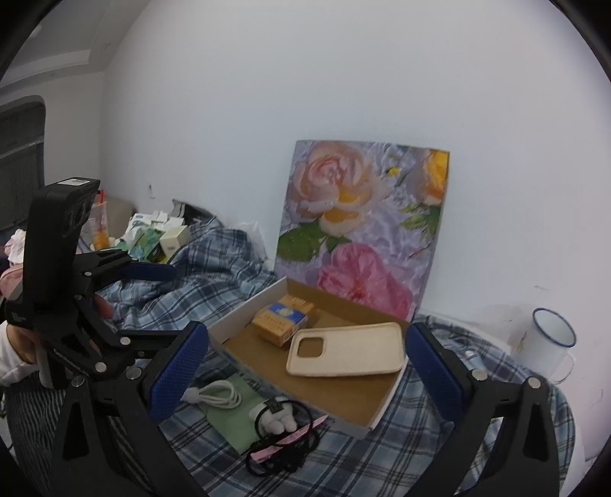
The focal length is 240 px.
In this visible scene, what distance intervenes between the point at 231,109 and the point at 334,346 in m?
0.61

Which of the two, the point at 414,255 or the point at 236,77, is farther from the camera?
the point at 236,77

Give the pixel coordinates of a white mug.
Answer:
(550, 344)

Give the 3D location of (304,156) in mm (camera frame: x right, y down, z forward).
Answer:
(0, -195, 437)

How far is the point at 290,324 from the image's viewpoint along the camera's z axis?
31.1 cm

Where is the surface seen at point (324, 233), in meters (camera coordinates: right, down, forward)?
(0.036, -0.039, 0.426)

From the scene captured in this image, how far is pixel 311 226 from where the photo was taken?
0.44 meters

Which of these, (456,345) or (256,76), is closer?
(456,345)

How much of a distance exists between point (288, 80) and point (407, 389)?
2.005 ft

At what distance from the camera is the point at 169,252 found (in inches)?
19.86

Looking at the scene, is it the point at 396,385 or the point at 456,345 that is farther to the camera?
the point at 456,345

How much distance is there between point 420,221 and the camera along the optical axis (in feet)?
1.08

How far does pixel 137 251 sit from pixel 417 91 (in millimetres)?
650

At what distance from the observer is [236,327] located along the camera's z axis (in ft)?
1.10

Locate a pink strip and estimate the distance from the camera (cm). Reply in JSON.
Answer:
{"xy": [301, 432], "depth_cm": 17.6}

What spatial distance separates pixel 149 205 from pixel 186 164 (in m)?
0.45

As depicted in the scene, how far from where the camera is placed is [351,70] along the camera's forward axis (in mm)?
342

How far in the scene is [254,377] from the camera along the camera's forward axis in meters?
0.25

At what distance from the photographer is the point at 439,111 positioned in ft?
0.96
